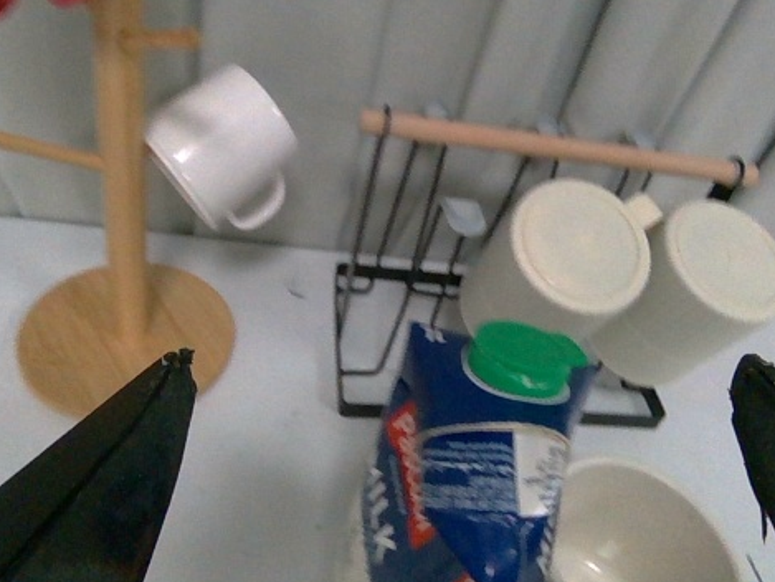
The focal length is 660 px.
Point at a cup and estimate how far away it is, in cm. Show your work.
Pixel: (222, 143)
Edge pixels: (181, 191), (280, 112)
Span in the image = sqrt((280 - 181)**2 + (191 - 112)**2) = 127 px
True span ~ 6.7 cm
Depth = focal length * true span / span in the image = 660 * 6.7 / 127 = 34.8 cm
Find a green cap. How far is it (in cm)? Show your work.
Pixel: (519, 359)
Edge pixels: (471, 346), (569, 373)
Span in the image = sqrt((569 - 471)**2 + (373 - 346)**2) = 102 px
True span ~ 3.0 cm
Depth = focal length * true span / span in the image = 660 * 3.0 / 102 = 19.4 cm
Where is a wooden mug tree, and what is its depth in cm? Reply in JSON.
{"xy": [116, 316], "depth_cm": 39.3}
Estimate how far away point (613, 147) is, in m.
0.392
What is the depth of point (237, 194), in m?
0.360
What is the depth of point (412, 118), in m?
0.359
